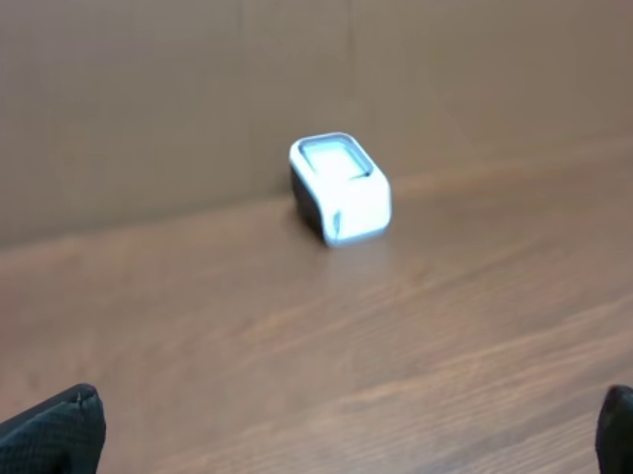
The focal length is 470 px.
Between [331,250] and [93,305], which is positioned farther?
[331,250]

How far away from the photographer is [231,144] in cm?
63.1

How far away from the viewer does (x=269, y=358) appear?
1.299ft

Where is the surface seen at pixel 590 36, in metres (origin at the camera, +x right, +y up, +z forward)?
(0.443, 0.324, 0.740)

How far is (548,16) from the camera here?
0.70 meters

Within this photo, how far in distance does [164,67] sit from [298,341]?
1.195 feet

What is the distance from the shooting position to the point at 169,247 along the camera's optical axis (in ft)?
1.86

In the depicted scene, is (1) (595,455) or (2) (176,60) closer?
(1) (595,455)

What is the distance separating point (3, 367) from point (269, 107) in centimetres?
40.9

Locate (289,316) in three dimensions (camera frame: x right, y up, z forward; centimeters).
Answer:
(-2.4, -7.5, 44.2)

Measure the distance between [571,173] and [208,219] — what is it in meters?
0.54

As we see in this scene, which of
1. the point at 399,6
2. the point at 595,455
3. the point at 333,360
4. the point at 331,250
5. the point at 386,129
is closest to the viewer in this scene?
the point at 595,455

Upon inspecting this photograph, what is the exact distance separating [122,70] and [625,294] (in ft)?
1.93

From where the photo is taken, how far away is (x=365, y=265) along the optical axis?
509 millimetres

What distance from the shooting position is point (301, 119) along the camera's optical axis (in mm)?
648

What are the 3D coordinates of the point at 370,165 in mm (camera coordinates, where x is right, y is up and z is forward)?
(66, 85, 570)

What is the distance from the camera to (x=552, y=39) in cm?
72.0

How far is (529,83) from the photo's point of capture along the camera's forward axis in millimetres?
744

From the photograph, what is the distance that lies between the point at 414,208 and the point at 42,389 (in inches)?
17.91

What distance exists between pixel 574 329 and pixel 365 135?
0.40 meters

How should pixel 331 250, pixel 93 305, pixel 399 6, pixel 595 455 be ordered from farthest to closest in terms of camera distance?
pixel 399 6 > pixel 331 250 > pixel 93 305 > pixel 595 455

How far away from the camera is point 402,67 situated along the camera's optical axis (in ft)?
2.17

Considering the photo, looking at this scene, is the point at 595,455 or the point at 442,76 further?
the point at 442,76
